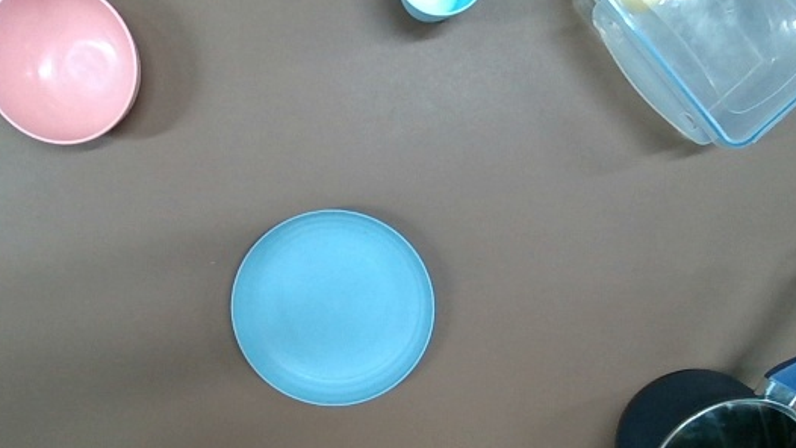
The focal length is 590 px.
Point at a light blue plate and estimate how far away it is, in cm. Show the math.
Position in the image: (333, 306)
Edge pixels: (230, 308), (435, 308)
Span in pixels = 435 - 230 = 205 px
True span: about 20.1 cm
Depth = focal length * true span / span in pixels = 590 * 20.1 / 205 = 57.8 cm
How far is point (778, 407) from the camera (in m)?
0.529
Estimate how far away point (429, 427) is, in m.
0.623
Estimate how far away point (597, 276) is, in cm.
58.9
